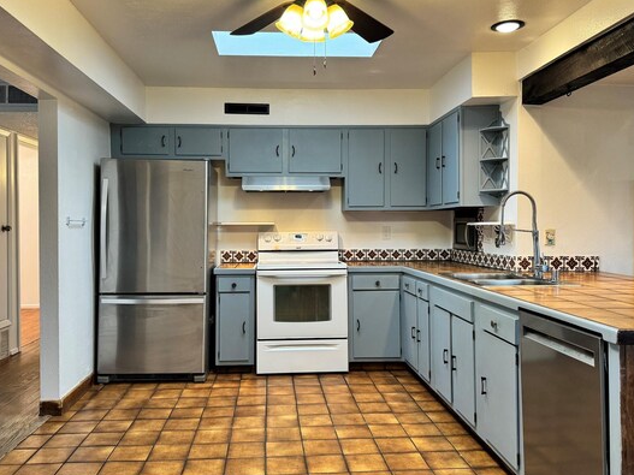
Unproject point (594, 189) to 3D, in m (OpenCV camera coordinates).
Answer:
(1.94, -0.34, 3.30)

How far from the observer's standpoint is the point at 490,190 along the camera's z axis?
3.40 metres

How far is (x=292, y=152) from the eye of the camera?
158 inches

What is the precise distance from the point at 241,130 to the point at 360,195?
3.90 feet

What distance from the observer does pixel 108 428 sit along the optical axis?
2.70m

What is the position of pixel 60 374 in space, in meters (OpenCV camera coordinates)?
(-1.64, 0.87, 2.89)

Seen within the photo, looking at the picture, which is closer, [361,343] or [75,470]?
[75,470]

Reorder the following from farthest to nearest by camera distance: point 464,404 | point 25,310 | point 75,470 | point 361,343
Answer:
point 25,310 → point 361,343 → point 464,404 → point 75,470

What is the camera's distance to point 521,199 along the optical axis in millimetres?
3199

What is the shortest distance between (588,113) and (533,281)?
1.38 meters

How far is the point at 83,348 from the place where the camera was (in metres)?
3.26

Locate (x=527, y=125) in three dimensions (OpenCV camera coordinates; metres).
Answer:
(1.44, -0.77, 3.21)

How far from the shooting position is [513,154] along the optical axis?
325 cm

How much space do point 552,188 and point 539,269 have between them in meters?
0.73

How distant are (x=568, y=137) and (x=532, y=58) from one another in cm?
63

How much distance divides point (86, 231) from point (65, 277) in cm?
45

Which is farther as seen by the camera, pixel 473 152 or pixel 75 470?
pixel 473 152

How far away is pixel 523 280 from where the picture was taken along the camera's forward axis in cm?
280

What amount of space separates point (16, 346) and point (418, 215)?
396 cm

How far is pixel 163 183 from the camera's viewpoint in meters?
3.46

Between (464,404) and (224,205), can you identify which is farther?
(224,205)

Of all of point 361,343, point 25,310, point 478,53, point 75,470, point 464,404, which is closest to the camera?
point 75,470

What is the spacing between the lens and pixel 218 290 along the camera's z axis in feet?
12.1
